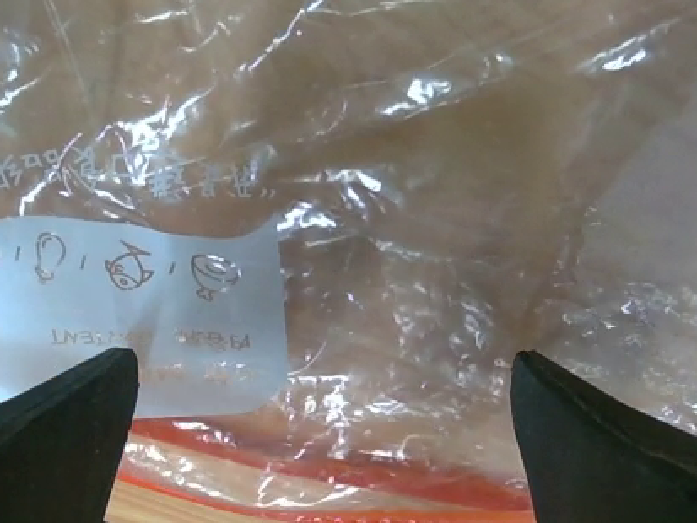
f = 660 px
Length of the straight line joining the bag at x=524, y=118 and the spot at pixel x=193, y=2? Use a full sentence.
Between the bag at x=524, y=118 and the spot at pixel x=193, y=2, the distance is 6.4 cm.
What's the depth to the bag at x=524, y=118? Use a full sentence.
The estimated depth of the bag at x=524, y=118 from the camera is 12.2 cm.
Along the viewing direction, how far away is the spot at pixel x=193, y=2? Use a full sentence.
The distance from the camera to the spot at pixel x=193, y=2 comes out to 12.0 cm.
